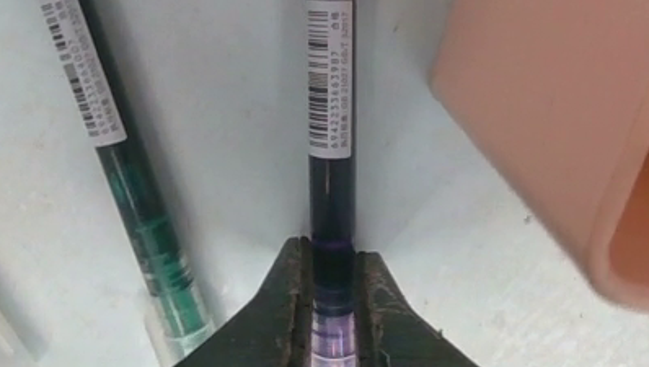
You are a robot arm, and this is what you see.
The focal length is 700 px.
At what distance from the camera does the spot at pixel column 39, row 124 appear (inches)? 5.7
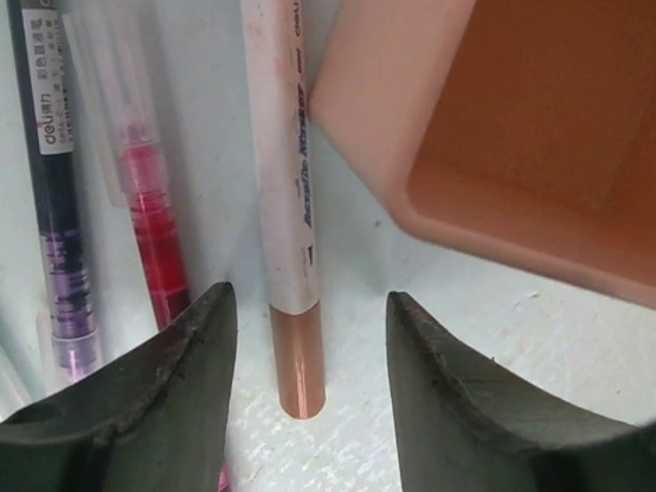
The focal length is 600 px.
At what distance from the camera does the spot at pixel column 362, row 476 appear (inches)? 6.9
